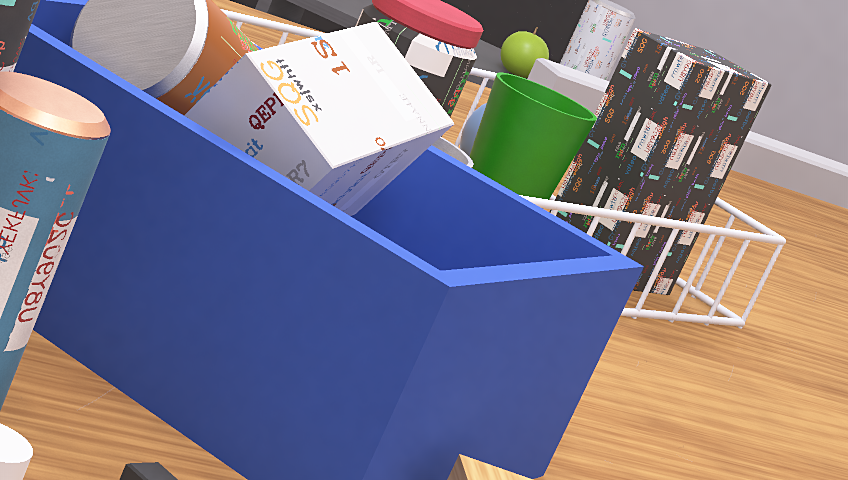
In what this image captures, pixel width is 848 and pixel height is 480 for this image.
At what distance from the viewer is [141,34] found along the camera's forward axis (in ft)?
3.049

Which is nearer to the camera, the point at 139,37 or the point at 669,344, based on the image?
the point at 139,37

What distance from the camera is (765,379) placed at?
4.421ft

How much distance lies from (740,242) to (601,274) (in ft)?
2.839

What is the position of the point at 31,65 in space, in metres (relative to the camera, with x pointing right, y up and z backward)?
(-0.177, 0.079, -0.885)

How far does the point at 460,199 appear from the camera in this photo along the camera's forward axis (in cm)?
99.3

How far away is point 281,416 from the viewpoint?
82.5 centimetres

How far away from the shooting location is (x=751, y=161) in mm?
2261

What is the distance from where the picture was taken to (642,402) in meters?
1.177

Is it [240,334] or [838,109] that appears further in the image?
[838,109]

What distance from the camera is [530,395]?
3.011 ft

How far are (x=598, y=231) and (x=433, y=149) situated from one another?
15.82 inches

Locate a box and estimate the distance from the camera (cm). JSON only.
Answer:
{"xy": [327, 113], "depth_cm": 87.4}

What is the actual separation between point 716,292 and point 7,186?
89.5 centimetres

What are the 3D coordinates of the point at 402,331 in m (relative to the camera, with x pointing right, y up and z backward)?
(-0.009, -0.037, -0.795)

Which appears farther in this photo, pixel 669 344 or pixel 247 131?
pixel 669 344

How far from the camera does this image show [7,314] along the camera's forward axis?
746 millimetres

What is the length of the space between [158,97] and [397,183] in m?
0.148
